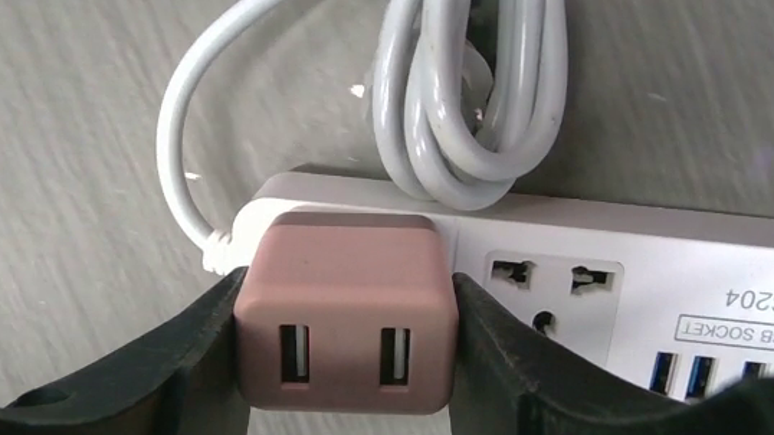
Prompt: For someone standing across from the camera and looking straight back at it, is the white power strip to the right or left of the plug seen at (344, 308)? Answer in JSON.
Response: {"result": "left"}

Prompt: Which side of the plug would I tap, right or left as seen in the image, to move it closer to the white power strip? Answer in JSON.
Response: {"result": "left"}

